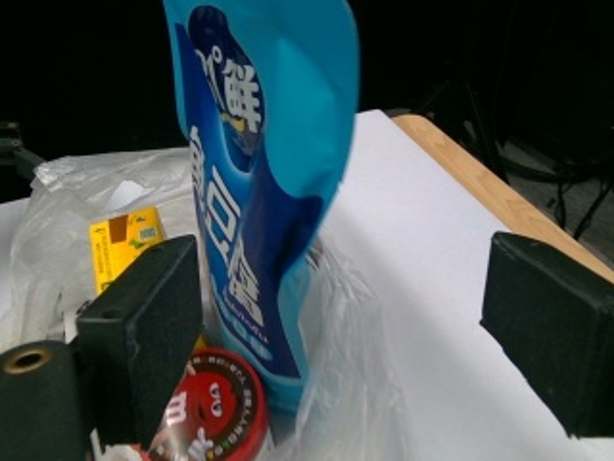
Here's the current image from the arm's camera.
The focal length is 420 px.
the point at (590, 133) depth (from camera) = 1365 millimeters
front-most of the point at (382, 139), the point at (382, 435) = The point at (382, 435)
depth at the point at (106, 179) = 292 millimeters
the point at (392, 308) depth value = 328 millimeters
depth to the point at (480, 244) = 372 millimeters
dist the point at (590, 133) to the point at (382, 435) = 1506 millimeters
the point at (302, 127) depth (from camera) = 110 millimeters
